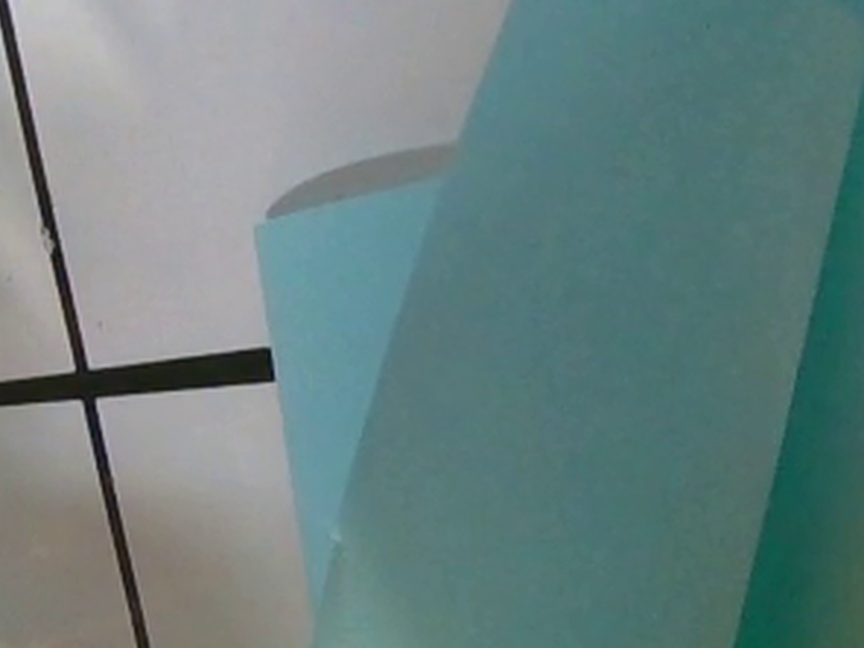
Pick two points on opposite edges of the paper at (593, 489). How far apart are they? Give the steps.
Real size ≈ 3.1 cm
Endpoints: (364, 436), (756, 528)
Size in the image = √((756 − 364)² + (528 − 436)²) = 403 px
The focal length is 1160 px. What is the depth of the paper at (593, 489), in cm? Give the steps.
Distance = focal length × real size ÷ size in the image = 1160 × 3.1 ÷ 403 = 8.9 cm
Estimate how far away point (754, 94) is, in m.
0.07
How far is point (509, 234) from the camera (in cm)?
8.5
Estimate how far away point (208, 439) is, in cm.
14.1
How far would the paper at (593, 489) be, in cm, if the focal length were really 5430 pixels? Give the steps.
Distance = focal length × real size ÷ size in the image = 5430 × 3.1 ÷ 403 = 41.8 cm
